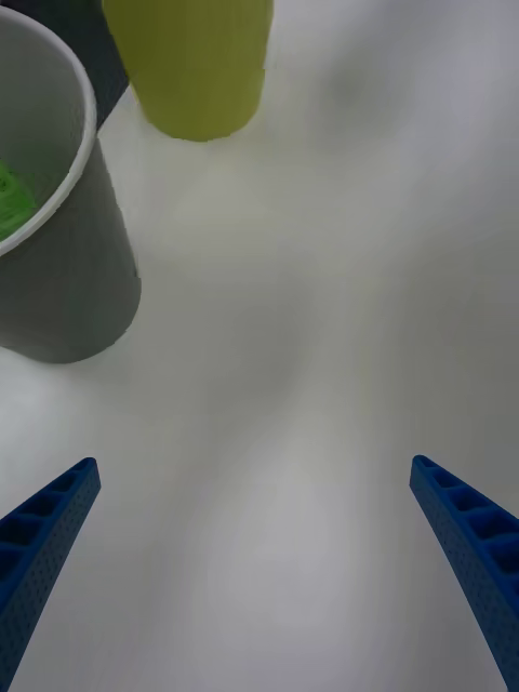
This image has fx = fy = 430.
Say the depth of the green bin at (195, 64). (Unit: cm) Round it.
roughly 42 centimeters
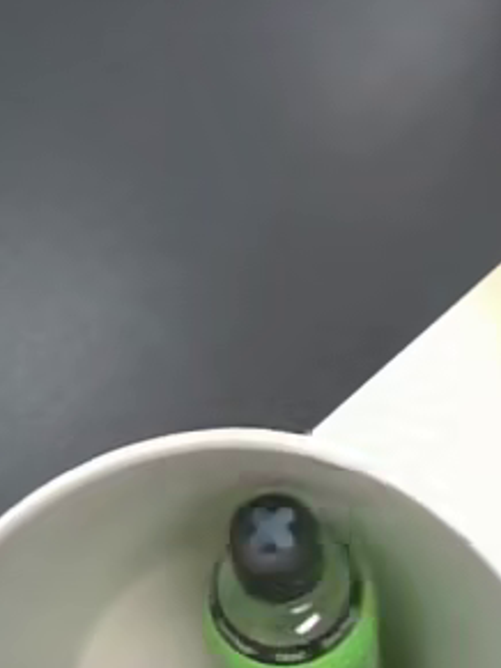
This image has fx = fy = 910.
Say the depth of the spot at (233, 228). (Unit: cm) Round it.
roughly 138 centimeters
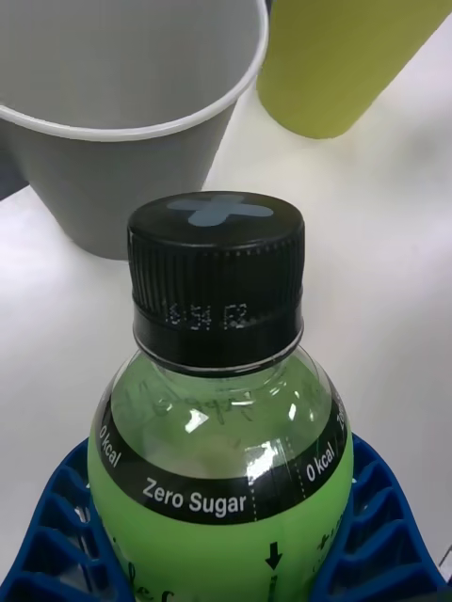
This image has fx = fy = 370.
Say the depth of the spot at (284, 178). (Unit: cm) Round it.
roughly 49 centimeters
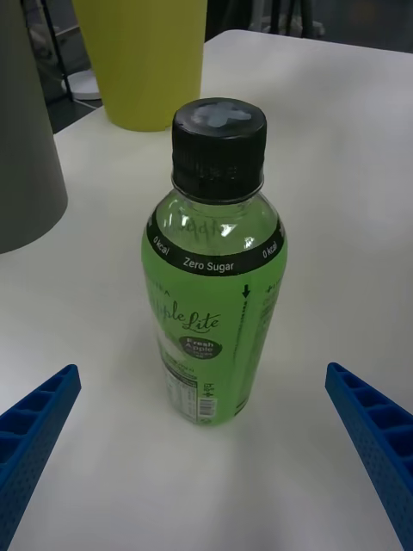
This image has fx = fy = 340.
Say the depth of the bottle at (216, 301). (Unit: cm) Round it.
roughly 13 centimeters
